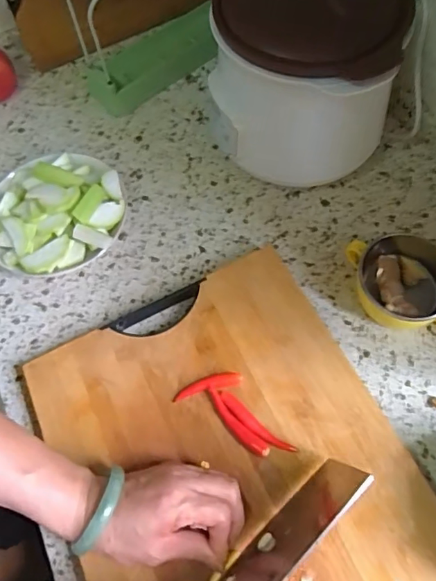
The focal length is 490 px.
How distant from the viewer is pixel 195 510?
403 mm

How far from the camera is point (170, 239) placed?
58.6 centimetres

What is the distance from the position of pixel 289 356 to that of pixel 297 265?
4.62 inches

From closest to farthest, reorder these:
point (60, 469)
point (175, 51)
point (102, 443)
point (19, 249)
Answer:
1. point (60, 469)
2. point (102, 443)
3. point (19, 249)
4. point (175, 51)

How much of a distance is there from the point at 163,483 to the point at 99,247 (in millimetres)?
265

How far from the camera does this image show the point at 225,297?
52.4 cm

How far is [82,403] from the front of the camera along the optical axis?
1.612 feet

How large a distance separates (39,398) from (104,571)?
161 millimetres

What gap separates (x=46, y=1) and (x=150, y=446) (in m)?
0.591

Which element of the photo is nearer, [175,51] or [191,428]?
[191,428]

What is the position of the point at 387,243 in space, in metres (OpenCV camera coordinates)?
(0.190, -0.056, 0.539)

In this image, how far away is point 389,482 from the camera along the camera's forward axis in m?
0.450

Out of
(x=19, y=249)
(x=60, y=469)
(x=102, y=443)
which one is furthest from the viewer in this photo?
(x=19, y=249)

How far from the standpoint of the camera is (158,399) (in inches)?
19.26

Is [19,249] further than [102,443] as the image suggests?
Yes

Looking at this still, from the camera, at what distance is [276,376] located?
19.31 inches

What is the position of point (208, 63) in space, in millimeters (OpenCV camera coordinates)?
(-13, -343, 693)

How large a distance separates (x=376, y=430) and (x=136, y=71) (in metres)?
0.573

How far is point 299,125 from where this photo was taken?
1.648ft

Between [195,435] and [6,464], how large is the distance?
164 millimetres

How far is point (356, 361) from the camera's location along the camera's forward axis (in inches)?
20.33

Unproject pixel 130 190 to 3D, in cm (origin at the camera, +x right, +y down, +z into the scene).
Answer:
(-11.1, -13.3, 61.7)
